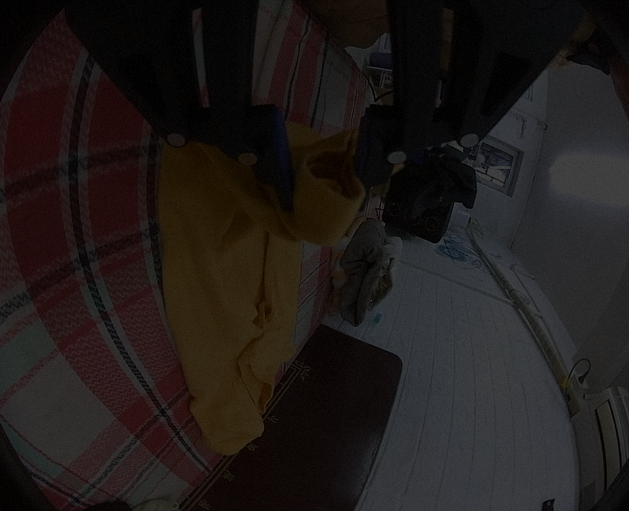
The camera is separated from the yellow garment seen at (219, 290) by 18.3 centimeters.
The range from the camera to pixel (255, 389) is 25.5 centimeters.
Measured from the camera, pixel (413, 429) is 40.2 centimeters away.
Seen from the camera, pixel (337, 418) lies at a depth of 39.8 centimeters.
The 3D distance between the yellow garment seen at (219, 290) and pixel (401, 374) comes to 50.6 centimeters.
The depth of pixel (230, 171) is 12.2 centimeters.
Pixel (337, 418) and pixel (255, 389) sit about 23.6 centimeters from each other.
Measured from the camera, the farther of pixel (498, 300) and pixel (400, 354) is pixel (498, 300).
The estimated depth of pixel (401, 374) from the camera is 52.1 centimeters.
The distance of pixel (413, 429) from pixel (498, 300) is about 95.5 centimeters.
